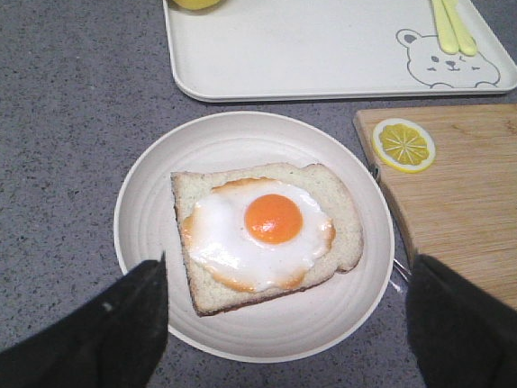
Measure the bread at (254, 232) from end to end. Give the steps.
Real size: about 13.2 cm
Edge pixels: (182, 245), (357, 215)
Size in pixels = sqrt((357 - 182)^2 + (245 - 215)^2) = 178 px
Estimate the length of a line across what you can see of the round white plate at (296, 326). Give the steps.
Real size: about 19.5 cm
Edge pixels: (173, 129), (339, 340)
Size in pixels = sqrt((339 - 173)^2 + (340 - 129)^2) = 268 px
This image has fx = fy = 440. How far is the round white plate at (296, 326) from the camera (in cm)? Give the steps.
Depth = focal length * real size / size in pixels = 440 * 19.5 / 268 = 32.0 cm
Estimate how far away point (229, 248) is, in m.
0.297
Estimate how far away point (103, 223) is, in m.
0.316
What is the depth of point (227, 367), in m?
0.280
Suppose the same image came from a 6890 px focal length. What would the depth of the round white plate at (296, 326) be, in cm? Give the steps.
Depth = focal length * real size / size in pixels = 6890 * 19.5 / 268 = 501.3 cm
